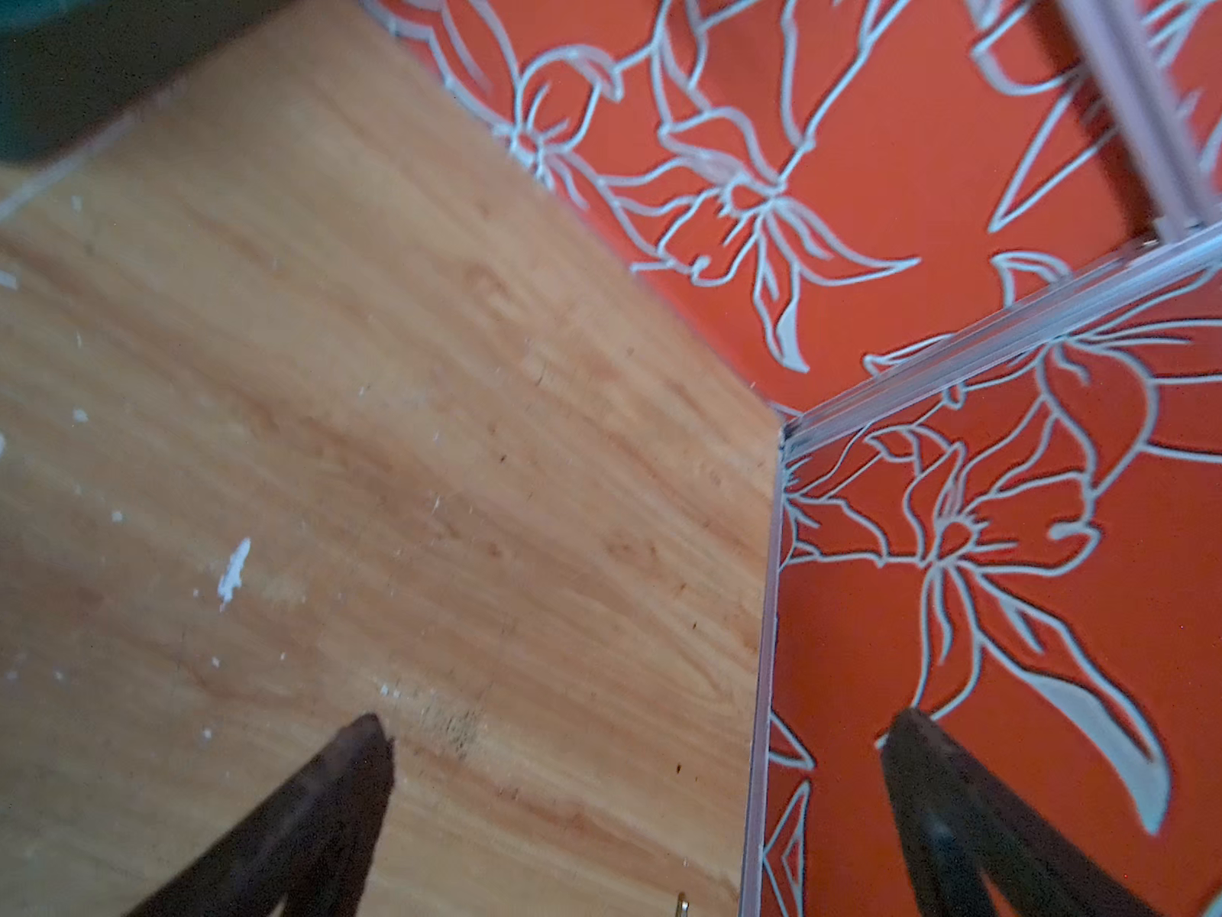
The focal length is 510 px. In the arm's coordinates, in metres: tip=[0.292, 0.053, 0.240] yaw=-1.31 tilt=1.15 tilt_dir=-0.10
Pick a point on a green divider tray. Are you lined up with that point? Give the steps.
Green divider tray: pixel (33, 68)
Spot straight below the gripper: (341, 767)
Offset right in the picture ≈ -0.200 m
Offset up in the picture ≈ 0.236 m
Picture right, in the arm's axes = (cos(yaw), sin(yaw)) = (cos(-1.31), sin(-1.31)) = (0.258, -0.966)
Picture up, in the arm's axes = (-sin(yaw), cos(yaw)) = (0.966, 0.258)
Move = offset right × picture right + offset up × picture up = -0.200 × (0.258, -0.966) + 0.236 × (0.966, 0.258) = (0.176, 0.254) m
Target = tip + move = (0.292, 0.053) + (0.176, 0.254) = (0.468, 0.307) m
Length of the move = √(0.176² + 0.254²) = 0.309 m
Lined up (within 0.02 m)? 0.309 ≥ 0.02, so no
